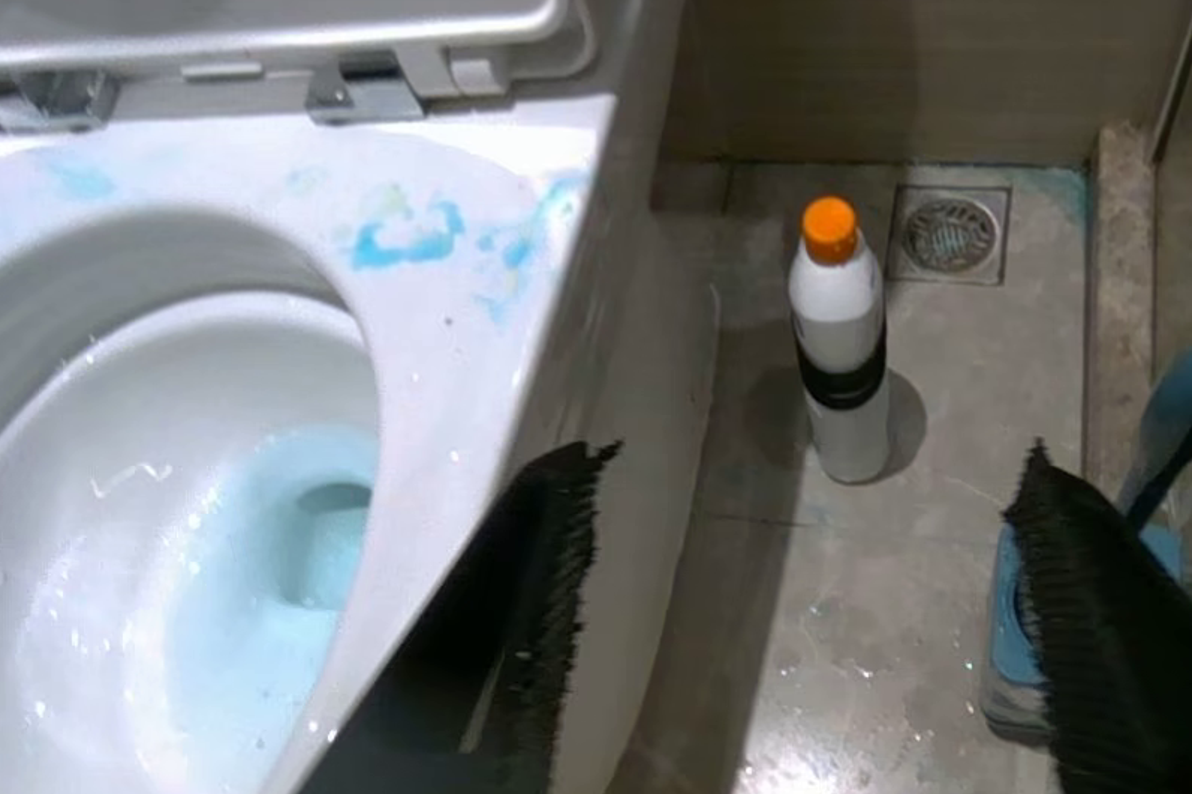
With the gripper at the image centre, which of its sides is more likely to bump the cleaner, left or right?
Answer: right
Flicking between left and right images of a stereo camera here, which would appear to jump more: the cleaner or the round floor drain?
Answer: the cleaner
